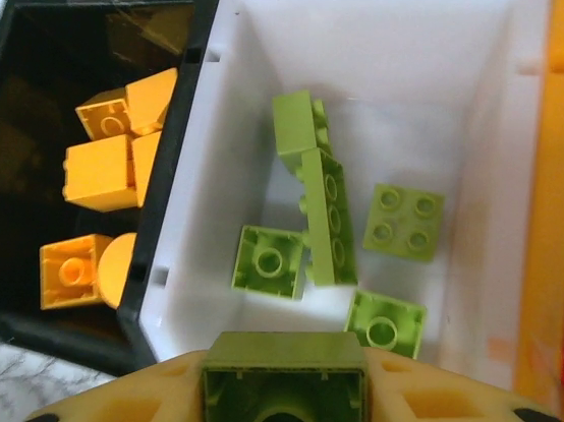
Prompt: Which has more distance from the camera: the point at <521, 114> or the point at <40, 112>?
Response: point at <40, 112>

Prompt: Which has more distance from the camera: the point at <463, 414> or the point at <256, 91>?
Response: point at <256, 91>

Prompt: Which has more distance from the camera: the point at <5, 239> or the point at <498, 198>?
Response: point at <5, 239>

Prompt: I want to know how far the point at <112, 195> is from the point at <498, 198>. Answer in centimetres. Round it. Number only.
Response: 19

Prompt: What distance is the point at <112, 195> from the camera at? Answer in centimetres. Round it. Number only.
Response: 22

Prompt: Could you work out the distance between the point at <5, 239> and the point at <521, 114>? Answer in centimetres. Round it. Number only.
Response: 23

